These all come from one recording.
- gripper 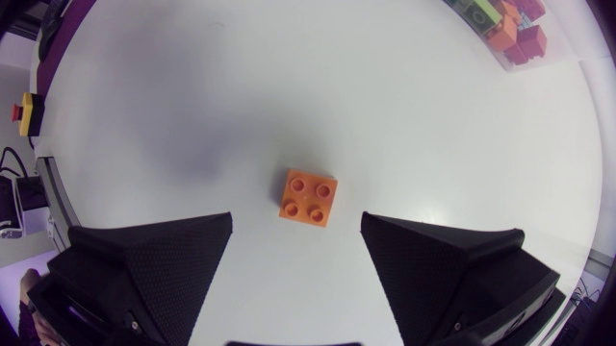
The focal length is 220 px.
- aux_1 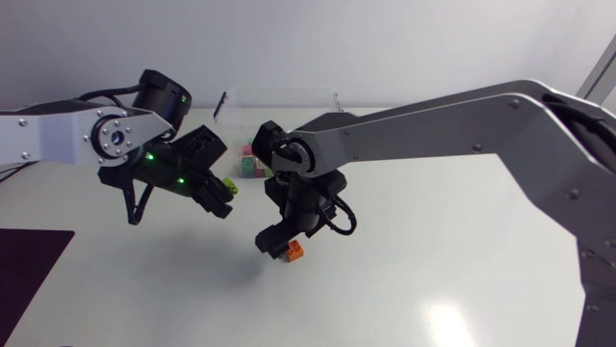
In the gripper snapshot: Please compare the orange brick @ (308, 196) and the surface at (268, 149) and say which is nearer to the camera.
the orange brick @ (308, 196)
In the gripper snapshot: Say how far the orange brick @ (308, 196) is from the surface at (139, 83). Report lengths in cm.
approximately 19 cm
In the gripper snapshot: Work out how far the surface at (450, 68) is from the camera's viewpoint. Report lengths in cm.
approximately 14 cm
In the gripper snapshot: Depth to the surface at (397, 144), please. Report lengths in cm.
approximately 15 cm
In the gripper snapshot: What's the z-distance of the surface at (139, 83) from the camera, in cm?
approximately 16 cm
